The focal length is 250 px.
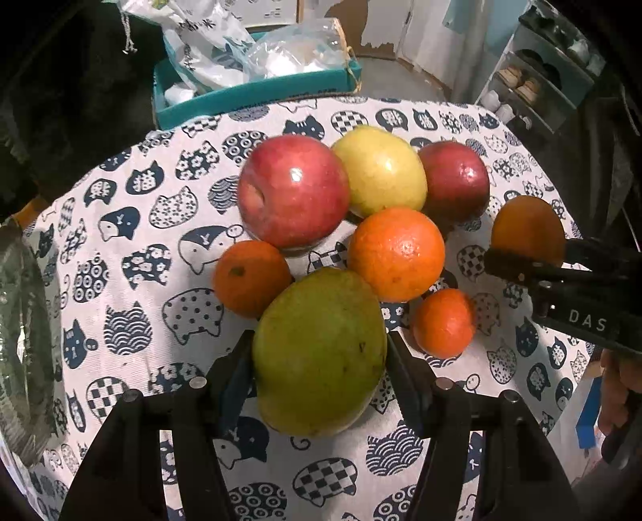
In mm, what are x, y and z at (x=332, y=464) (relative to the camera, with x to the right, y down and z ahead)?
(8, 121, 119)

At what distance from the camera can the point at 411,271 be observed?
0.422 ft

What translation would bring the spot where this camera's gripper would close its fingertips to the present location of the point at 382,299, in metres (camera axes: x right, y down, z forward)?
(0.039, -0.017, 0.015)

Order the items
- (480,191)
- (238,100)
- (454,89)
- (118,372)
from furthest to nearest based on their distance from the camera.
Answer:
(454,89)
(238,100)
(480,191)
(118,372)

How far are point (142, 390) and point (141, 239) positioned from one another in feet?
0.359

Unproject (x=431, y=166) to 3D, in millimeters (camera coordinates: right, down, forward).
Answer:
(87, -81, 166)

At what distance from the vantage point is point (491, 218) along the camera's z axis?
218mm

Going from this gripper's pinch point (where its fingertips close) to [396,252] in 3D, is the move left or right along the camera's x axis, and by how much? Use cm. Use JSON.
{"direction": "right", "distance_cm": 4.1}

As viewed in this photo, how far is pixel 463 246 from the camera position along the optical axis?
19.9 centimetres

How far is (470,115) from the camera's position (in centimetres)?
26.3

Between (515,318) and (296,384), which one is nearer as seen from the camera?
(296,384)

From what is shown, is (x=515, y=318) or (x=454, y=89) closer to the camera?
(x=515, y=318)

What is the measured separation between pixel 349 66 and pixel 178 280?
1.383ft

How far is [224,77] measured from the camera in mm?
289

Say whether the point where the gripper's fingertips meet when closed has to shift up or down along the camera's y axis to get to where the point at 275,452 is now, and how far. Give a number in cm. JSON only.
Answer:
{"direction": "down", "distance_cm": 7.6}

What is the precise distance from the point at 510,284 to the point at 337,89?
0.396 meters

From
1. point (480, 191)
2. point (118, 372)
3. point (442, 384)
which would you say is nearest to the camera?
point (442, 384)

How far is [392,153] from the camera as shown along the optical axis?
0.144m

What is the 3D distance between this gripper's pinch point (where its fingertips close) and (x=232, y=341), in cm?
5.6

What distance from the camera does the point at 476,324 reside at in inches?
5.40

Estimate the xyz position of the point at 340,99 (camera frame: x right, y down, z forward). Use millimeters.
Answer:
(23, -184, 219)

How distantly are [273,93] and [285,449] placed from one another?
1.387 feet

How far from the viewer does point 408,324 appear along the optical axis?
16.7 centimetres

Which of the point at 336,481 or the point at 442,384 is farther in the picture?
the point at 336,481

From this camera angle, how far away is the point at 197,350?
134mm

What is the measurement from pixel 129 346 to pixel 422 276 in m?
0.188

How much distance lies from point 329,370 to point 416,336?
0.292 ft
